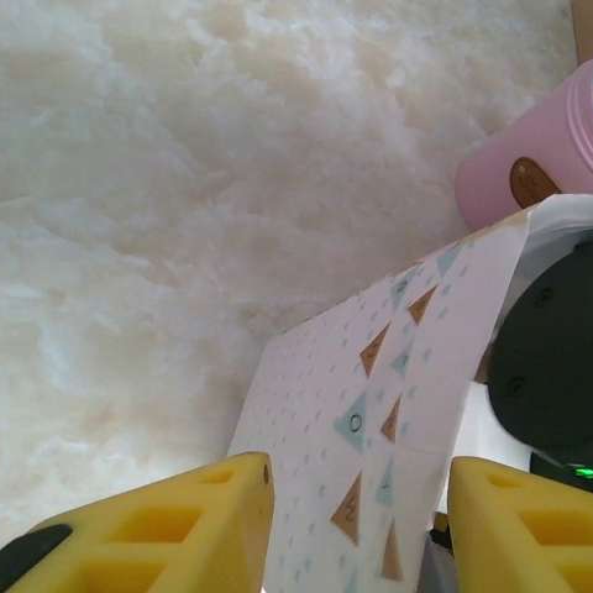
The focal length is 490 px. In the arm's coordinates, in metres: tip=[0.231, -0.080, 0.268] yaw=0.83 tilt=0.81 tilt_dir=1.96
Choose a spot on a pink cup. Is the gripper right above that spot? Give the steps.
Pink cup: pixel (556, 148)
Spot straight below the gripper: (205, 441)
Offset right in the image ≈ 0.203 m
Offset up in the image ≈ 0.195 m
Image right, in the arm's axes = (cos(yaw), sin(yaw)) = (cos(0.83), sin(0.83)) = (0.675, 0.738)
Image up, in the arm's axes = (-sin(yaw), cos(yaw)) = (-0.738, 0.675)
Move = offset right * image right + offset up * image up = 0.203 * (0.675, 0.738) + 0.195 * (-0.738, 0.675) = (-0.007, 0.281) m
Goal = tip + move = (0.231, -0.080) + (-0.007, 0.281) = (0.224, 0.201) m
Length of the move = sqrt((-0.007)^2 + 0.281^2) = 0.281 m
Lined up (within 0.02 m)? 0.281 >= 0.02, so no
